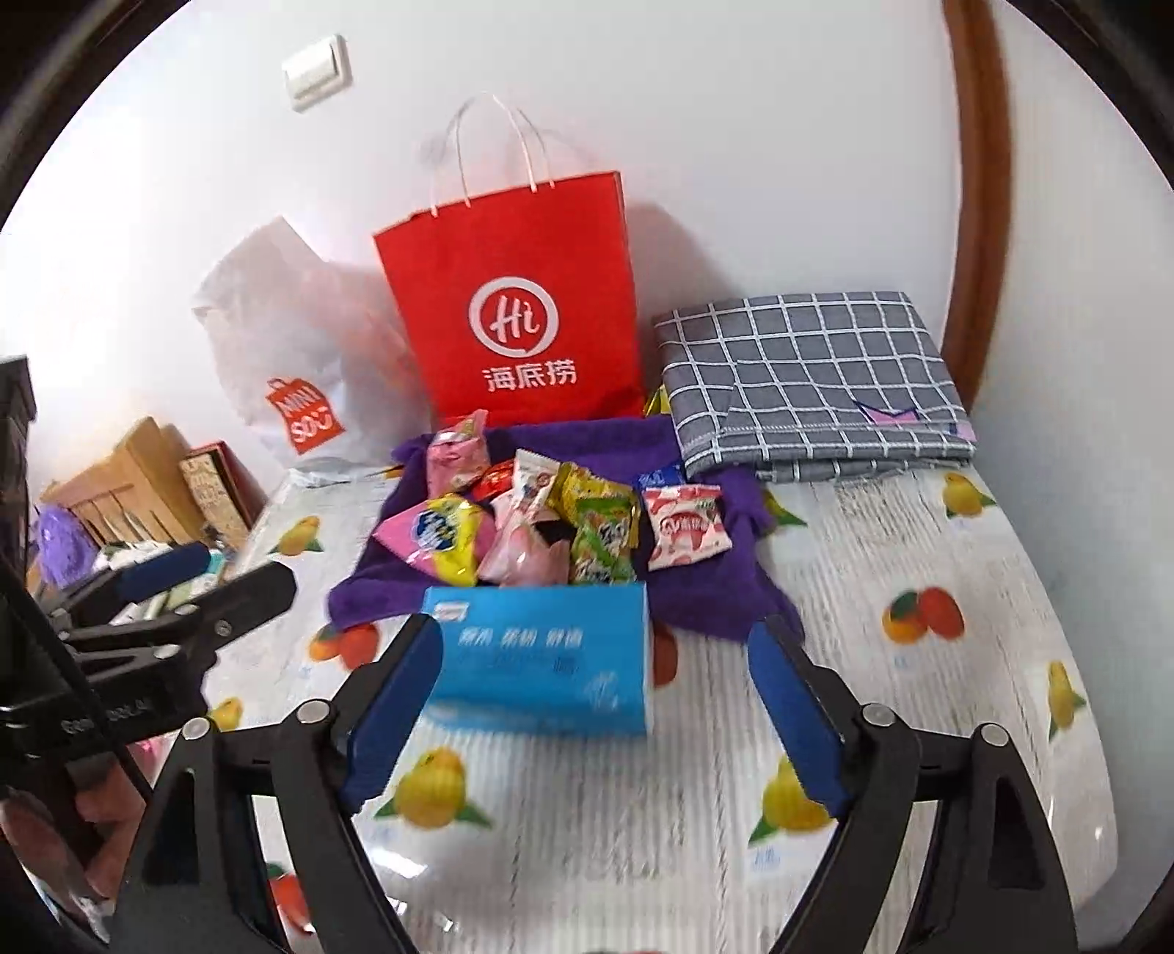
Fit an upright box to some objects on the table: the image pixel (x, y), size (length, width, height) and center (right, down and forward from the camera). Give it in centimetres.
blue cardboard box: [569, 660], [15.2, 8.7, 5.9], [-3.5, 12.6, 27.7] cm

